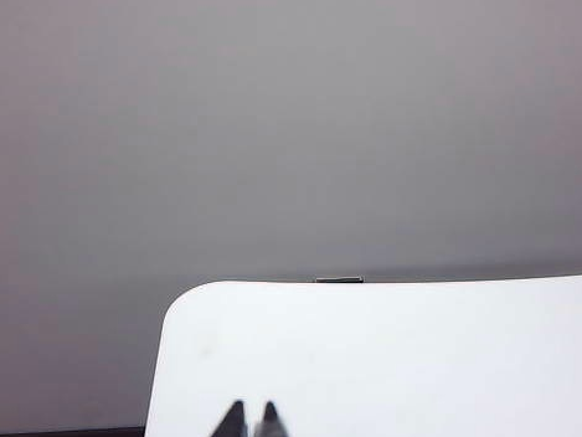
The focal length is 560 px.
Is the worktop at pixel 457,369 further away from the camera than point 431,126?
No
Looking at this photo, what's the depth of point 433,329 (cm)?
47.4 cm
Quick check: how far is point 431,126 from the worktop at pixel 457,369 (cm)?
45.7 cm
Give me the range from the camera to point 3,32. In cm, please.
71.8 cm
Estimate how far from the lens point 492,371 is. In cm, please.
43.4 cm
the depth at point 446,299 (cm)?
50.4 cm
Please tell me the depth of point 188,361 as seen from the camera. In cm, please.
45.6 cm
